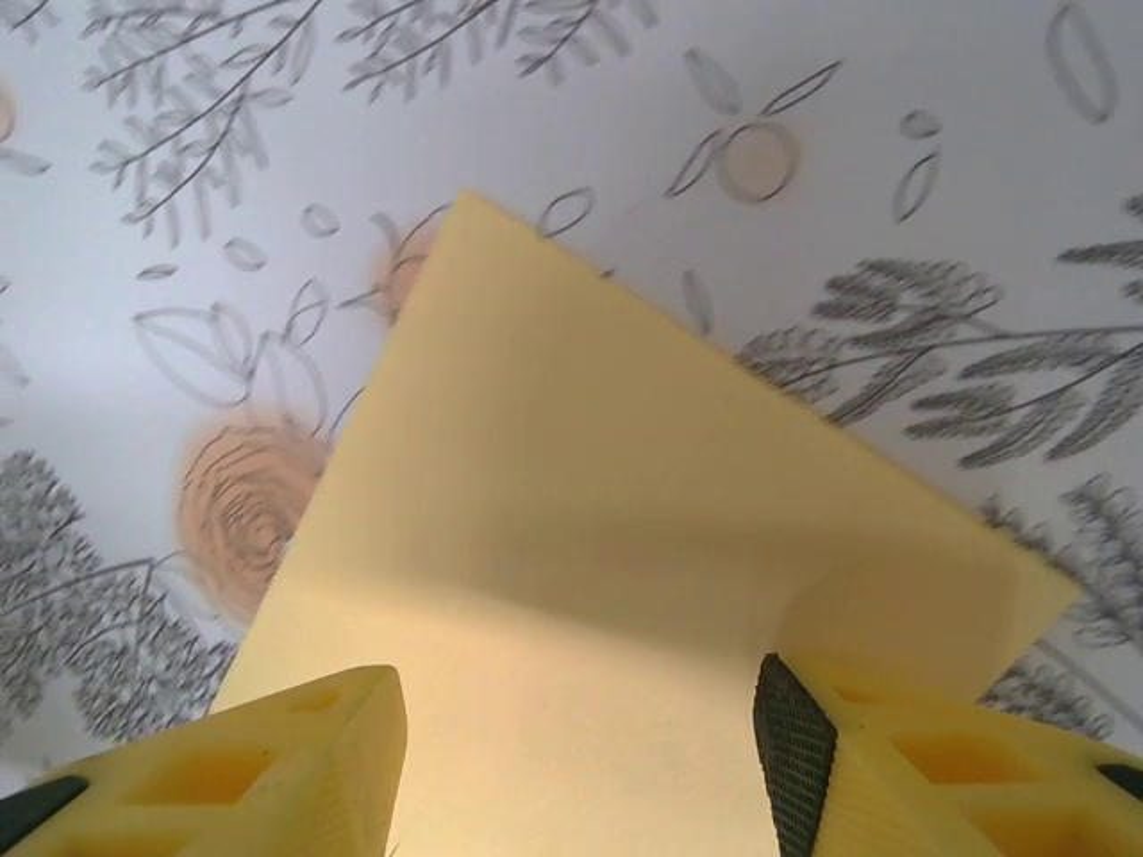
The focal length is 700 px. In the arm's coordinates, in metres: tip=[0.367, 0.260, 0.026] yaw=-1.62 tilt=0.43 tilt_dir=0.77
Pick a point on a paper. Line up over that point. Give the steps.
Paper: at (574, 536)
Where the gripper would land: (611, 652)
Error right in the picture: about -0.005 m
Error up in the picture: about 0.019 m
Picture right, in the arm's axes = (cos(yaw), sin(yaw)) = (cos(-1.62), sin(-1.62)) = (-0.049, -0.999)
Picture up, in the arm's axes = (-sin(yaw), cos(yaw)) = (0.999, -0.049)
Move = error right * picture right + error up * picture up = -0.005 * (-0.049, -0.999) + 0.019 * (0.999, -0.049) = (0.019, 0.004) m
New position = tip + move = (0.367, 0.260) + (0.019, 0.004) = (0.386, 0.264) m
Length of the move = sqrt(0.019^2 + 0.004^2) = 0.019 m
Lined up before the move (within 0.02 m)? 0.019 < 0.02, so yes
